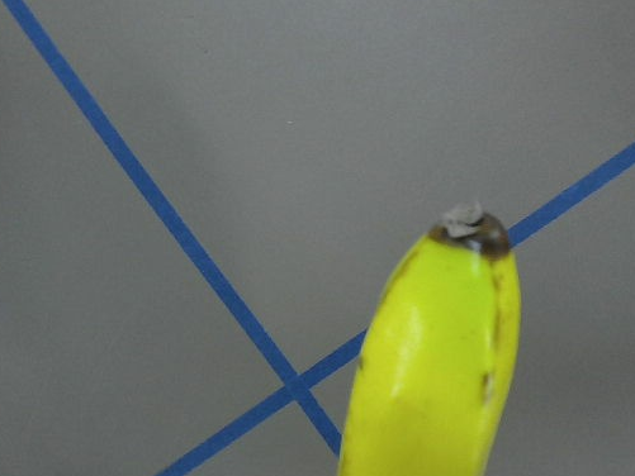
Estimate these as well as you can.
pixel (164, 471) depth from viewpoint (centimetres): 35.0
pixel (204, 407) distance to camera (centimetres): 34.6
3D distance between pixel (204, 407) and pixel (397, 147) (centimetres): 18.9
